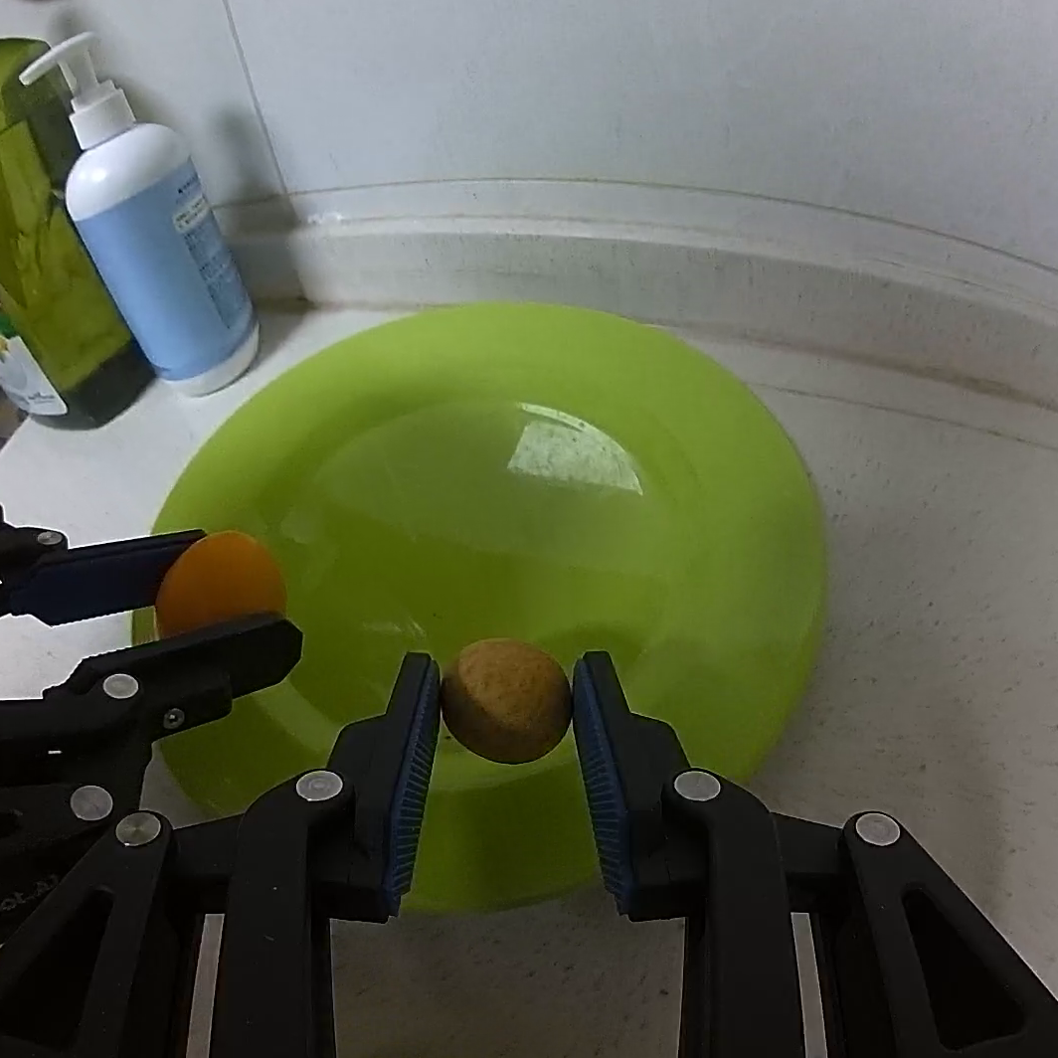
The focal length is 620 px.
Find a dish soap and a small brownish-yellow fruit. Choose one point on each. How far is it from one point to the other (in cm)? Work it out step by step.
Dish soap: at (134, 195), depth: about 19.2 cm
Small brownish-yellow fruit: at (504, 693), depth: about 11.4 cm
Gap across the image: about 21.9 cm
Depth gap = 19.2 - 11.4 = 7.8 cm
Total distance = sqrt(gap across the image^2 + depth gap^2) = sqrt(21.9^2 + 7.8^2) = 23.2 cm
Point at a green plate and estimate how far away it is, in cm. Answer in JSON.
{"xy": [559, 478], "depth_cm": 20.7}
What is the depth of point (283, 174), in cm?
26.7
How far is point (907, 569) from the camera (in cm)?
17.2
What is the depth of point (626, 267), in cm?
24.4
